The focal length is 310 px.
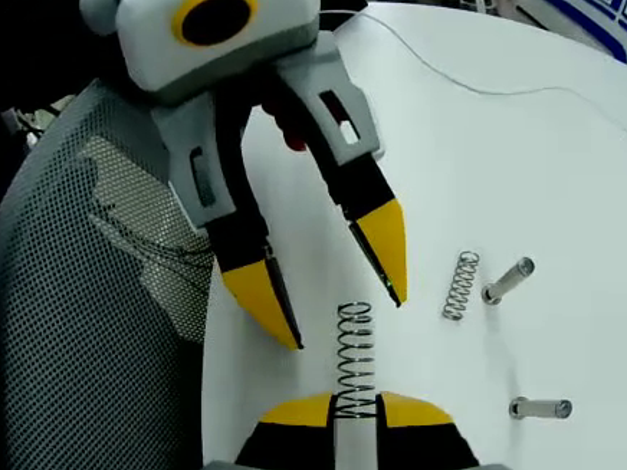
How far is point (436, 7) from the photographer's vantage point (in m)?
0.494

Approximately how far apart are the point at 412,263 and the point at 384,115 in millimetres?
174

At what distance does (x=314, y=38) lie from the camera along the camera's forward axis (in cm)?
11.3

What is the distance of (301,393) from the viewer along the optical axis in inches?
7.23

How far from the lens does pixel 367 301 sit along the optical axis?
0.686 feet

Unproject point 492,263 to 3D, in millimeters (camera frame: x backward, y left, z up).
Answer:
(-208, -140, -22)

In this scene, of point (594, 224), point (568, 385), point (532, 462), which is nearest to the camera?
point (532, 462)

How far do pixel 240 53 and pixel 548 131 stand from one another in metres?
0.362

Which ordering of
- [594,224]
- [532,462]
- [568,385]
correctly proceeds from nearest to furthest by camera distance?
[532,462]
[568,385]
[594,224]

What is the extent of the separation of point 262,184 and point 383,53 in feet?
0.920

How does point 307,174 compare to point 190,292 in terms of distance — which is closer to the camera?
point 190,292

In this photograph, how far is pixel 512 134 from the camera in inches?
10.81

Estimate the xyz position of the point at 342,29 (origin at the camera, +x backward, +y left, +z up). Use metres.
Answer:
(-0.439, -0.037, 0.358)

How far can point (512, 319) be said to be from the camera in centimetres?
18.4

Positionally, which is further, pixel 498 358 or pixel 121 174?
pixel 121 174

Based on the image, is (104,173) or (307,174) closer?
(104,173)

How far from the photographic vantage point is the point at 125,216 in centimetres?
21.0

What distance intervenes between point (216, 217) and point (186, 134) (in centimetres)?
4.0

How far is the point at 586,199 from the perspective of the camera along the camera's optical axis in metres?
0.222

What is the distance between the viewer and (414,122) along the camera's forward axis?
0.962 feet

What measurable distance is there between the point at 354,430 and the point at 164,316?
0.555ft

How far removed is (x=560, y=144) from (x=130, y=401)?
1.638ft

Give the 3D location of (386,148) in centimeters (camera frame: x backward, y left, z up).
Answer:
(-27.9, -6.8, 8.4)
